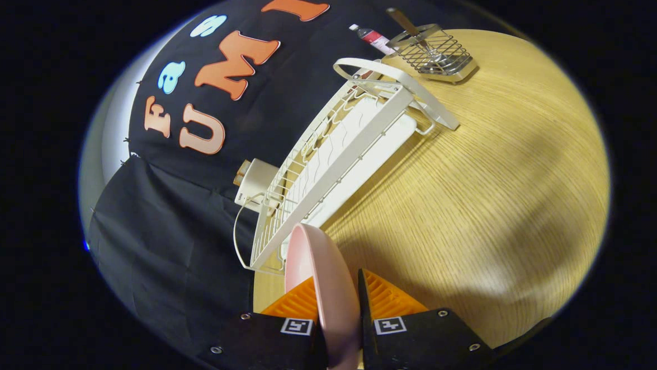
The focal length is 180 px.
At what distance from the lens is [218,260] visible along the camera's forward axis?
769 mm

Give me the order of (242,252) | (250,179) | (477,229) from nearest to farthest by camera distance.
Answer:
(477,229), (250,179), (242,252)

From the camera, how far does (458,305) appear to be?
0.072m

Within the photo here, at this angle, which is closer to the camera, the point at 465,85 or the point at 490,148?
the point at 490,148

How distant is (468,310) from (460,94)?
25.6 cm

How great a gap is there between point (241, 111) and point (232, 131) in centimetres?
13.0

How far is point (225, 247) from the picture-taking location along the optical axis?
2.709 ft

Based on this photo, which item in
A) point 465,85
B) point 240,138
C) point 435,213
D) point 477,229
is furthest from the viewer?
point 240,138

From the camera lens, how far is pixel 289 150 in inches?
33.74

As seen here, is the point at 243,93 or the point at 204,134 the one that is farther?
the point at 204,134

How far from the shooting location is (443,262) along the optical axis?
104 mm

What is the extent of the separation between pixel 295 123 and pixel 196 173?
0.707 metres

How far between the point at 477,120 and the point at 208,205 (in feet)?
3.758

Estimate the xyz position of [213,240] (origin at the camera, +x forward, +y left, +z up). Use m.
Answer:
(0.807, 0.631, -0.326)

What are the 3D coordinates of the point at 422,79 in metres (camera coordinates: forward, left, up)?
(0.254, -0.168, 0.232)

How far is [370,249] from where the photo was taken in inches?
6.87

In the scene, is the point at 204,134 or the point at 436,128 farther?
the point at 204,134

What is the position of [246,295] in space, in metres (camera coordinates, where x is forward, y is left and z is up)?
(0.742, 0.462, -0.663)

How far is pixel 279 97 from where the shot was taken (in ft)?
2.156

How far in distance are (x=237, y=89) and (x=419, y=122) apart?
2.446ft

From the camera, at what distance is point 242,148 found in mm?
830

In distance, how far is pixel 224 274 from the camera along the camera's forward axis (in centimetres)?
74.5

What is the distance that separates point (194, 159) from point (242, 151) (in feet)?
1.107
